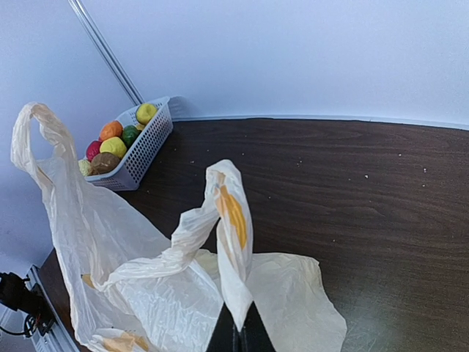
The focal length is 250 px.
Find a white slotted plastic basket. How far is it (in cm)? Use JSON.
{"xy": [126, 176], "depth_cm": 59.6}
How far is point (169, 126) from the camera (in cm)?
77.0
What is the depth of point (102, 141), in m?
0.67
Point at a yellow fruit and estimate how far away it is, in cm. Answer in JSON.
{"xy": [147, 110], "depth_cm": 73.7}
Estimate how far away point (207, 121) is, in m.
0.75
